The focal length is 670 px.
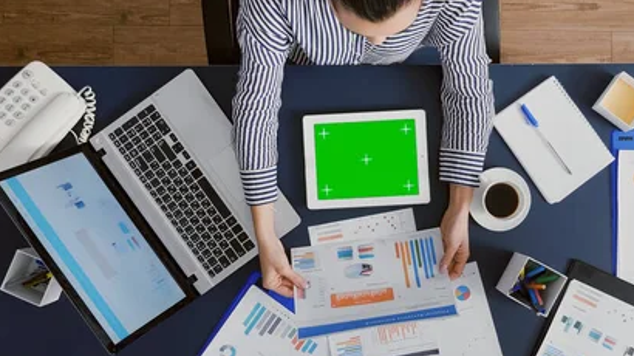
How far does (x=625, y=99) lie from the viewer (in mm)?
1242

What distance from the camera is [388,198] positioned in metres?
1.26

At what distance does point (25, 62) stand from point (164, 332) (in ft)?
3.86

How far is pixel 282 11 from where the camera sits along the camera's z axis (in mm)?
1142

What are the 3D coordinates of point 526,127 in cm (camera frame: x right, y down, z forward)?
(40, -10, 127)

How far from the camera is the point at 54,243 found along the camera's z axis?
1.19m

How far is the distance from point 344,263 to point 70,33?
1270 millimetres

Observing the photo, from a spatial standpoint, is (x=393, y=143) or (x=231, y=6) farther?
(x=231, y=6)

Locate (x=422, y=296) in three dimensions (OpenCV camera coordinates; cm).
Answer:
(20, 22, 125)

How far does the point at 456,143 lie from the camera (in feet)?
3.96

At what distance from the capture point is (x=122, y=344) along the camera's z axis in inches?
47.8

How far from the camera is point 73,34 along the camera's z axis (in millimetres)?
2068

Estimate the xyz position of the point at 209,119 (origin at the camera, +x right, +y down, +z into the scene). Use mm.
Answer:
(-204, -110, 1304)

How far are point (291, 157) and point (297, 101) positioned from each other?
0.11 metres

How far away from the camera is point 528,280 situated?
1201 mm

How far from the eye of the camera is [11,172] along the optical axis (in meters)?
1.18

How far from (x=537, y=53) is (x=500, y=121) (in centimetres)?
84

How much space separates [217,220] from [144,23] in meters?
1.00

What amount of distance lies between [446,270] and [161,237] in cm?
54

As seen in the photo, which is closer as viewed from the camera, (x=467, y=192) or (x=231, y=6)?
(x=467, y=192)
